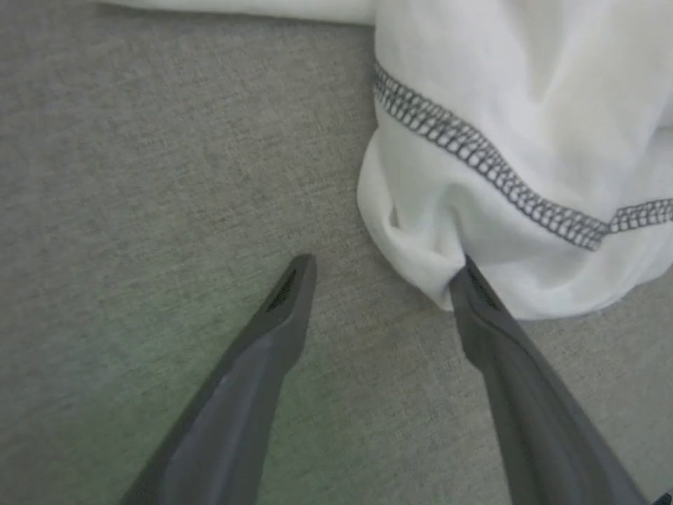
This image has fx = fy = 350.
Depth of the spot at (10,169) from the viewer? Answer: around 4 in
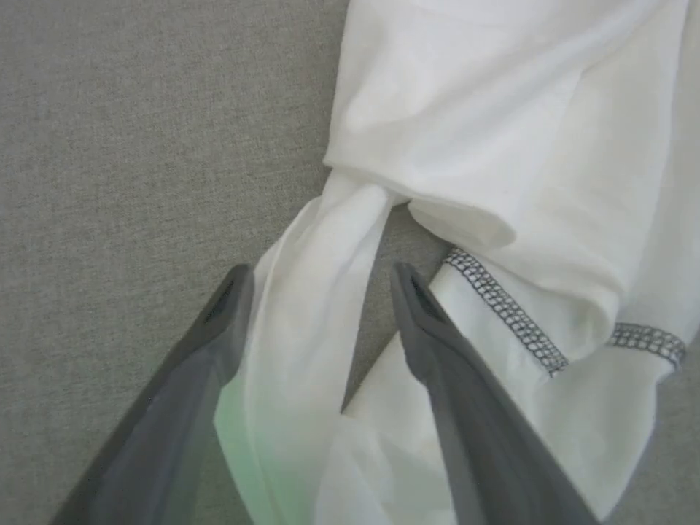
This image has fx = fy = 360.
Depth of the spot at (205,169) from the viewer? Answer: around 5 in
